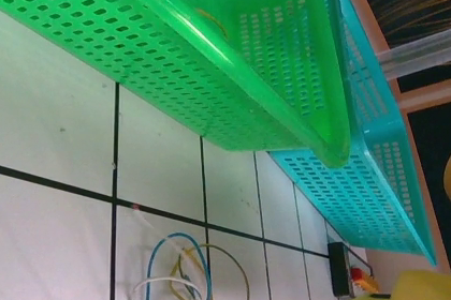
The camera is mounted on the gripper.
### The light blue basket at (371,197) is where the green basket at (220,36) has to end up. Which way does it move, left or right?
right

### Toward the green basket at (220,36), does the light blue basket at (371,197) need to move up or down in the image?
up

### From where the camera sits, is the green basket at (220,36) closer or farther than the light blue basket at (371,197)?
closer

